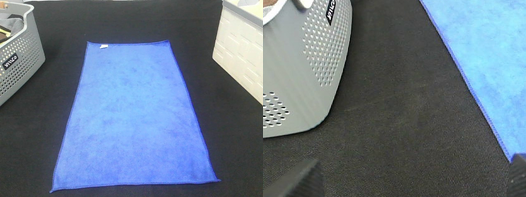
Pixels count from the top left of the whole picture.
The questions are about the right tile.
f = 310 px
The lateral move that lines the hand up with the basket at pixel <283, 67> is 5.6 inches left.
